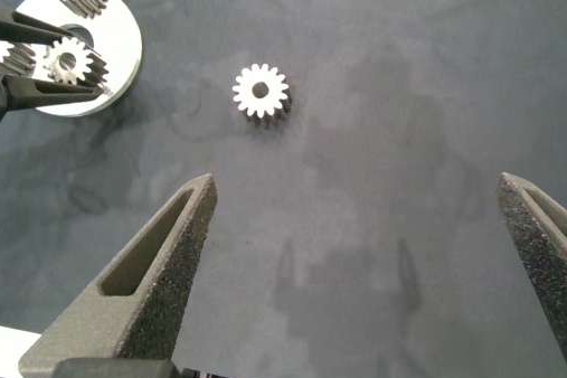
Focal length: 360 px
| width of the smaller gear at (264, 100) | 56 millimeters |
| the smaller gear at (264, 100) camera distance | 321 millimeters |
